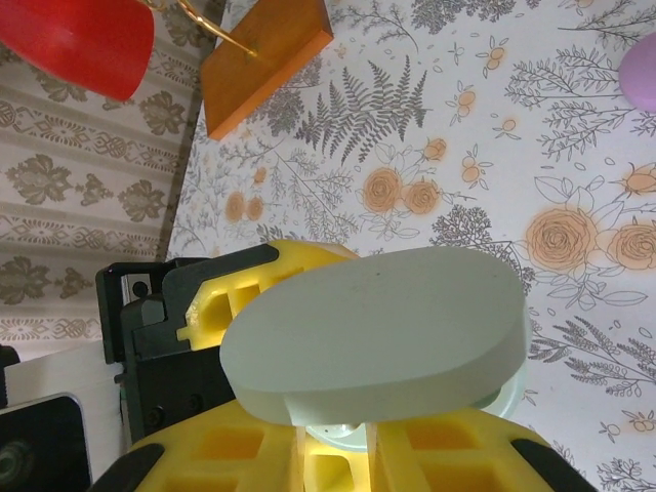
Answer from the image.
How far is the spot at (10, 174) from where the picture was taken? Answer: about 50.9 cm
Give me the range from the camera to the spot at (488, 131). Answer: about 29.4 cm
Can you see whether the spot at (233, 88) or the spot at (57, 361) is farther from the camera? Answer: the spot at (233, 88)
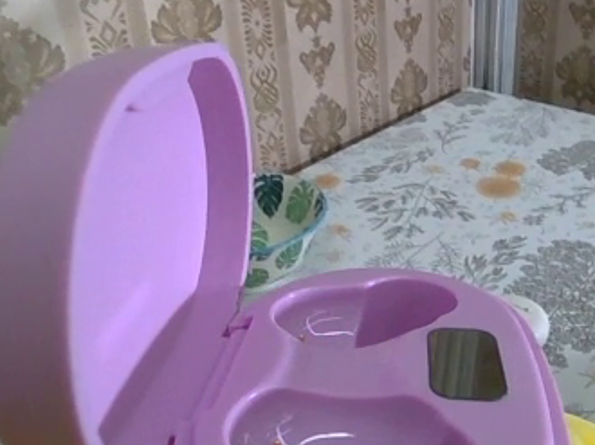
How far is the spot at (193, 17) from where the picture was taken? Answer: about 57.4 cm
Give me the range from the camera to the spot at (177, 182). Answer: about 9.4 cm
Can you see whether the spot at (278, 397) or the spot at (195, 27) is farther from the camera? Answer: the spot at (195, 27)
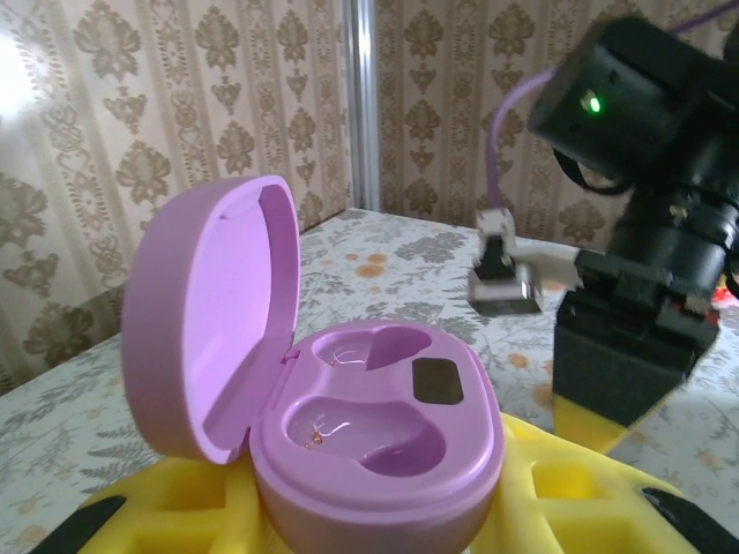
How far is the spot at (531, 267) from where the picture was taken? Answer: about 26.8 cm
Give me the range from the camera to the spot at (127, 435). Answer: about 37.1 cm
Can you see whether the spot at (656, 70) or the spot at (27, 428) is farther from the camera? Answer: the spot at (27, 428)
